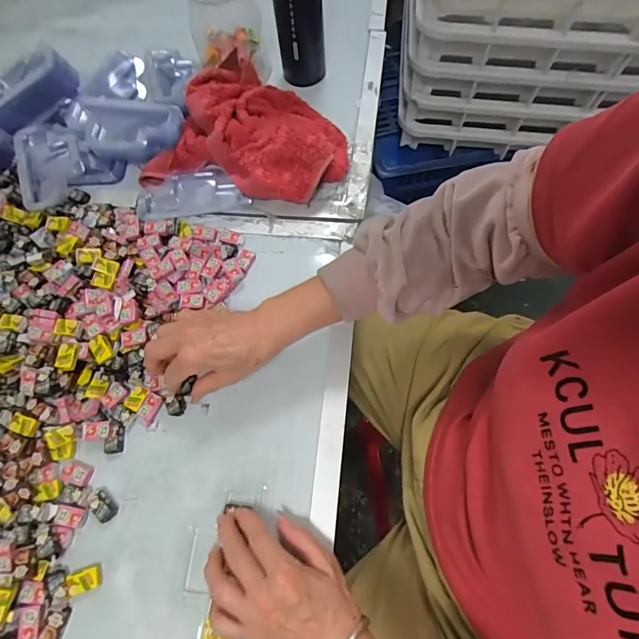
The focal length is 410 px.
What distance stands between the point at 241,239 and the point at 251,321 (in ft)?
0.50

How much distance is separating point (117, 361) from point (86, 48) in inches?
23.31

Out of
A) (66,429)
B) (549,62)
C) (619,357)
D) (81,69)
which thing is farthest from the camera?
(81,69)

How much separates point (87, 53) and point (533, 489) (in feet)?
2.91

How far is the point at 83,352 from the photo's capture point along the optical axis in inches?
16.70

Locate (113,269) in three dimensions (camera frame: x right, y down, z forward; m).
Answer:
(-0.237, -0.057, 0.470)

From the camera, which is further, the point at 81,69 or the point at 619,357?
the point at 81,69

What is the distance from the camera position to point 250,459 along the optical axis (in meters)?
0.41

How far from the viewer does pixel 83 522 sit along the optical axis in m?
0.39

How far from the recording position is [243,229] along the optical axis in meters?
0.51

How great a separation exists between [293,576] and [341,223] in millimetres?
370

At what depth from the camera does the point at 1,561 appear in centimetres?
36.1

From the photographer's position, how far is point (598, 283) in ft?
0.76

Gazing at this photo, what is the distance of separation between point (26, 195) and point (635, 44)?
2.820 ft

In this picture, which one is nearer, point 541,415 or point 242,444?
point 541,415

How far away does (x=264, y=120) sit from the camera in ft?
1.74

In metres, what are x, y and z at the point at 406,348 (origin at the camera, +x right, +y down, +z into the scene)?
(0.107, 0.036, 0.502)

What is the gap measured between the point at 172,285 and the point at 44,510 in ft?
0.82

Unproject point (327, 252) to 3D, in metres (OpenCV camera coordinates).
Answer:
(0.009, -0.080, 0.490)

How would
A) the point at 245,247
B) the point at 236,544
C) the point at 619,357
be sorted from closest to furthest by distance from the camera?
the point at 619,357, the point at 236,544, the point at 245,247

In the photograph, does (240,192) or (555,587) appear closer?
(555,587)

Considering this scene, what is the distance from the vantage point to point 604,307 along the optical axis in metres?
0.21

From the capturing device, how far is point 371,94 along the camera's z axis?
578 mm
